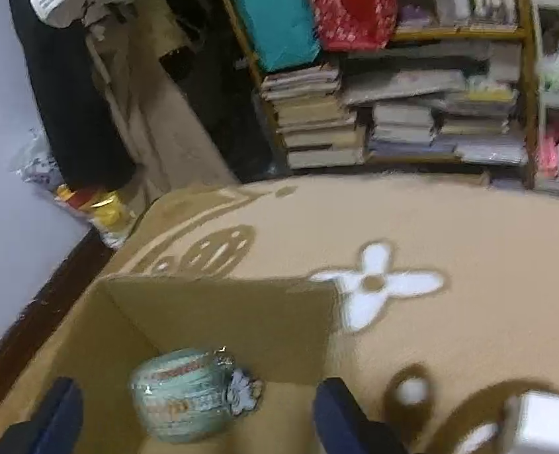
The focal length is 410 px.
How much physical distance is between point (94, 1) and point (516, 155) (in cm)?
102.5

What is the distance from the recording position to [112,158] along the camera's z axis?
0.96 metres

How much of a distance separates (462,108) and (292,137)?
1.486ft

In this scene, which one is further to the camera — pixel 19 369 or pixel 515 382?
pixel 19 369

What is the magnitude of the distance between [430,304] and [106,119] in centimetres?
88.0

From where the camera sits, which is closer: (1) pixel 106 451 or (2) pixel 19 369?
(1) pixel 106 451

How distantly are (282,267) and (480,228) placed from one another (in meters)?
0.18

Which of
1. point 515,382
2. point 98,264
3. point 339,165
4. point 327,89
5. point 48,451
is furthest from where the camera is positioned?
point 98,264

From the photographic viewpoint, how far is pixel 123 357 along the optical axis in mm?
231

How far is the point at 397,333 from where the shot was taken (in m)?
0.27

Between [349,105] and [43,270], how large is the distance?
3.223ft

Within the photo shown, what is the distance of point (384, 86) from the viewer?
3.100 feet

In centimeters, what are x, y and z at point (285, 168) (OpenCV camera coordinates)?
(1.9, -16.4, 114.0)

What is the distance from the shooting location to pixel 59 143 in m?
0.89

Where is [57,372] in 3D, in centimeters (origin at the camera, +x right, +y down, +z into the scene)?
(-11.6, 7.6, 18.3)

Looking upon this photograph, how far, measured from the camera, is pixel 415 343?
0.26m

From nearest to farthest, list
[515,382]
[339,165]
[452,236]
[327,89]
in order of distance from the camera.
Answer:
[515,382], [452,236], [327,89], [339,165]

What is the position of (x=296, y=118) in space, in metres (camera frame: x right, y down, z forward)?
(0.048, -0.276, 1.017)

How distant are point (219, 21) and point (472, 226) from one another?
36.66 inches

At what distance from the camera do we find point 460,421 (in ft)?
0.70

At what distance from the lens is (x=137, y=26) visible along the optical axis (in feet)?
2.84

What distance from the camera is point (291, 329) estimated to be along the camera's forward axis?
208 millimetres

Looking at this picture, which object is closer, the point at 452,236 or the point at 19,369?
the point at 452,236
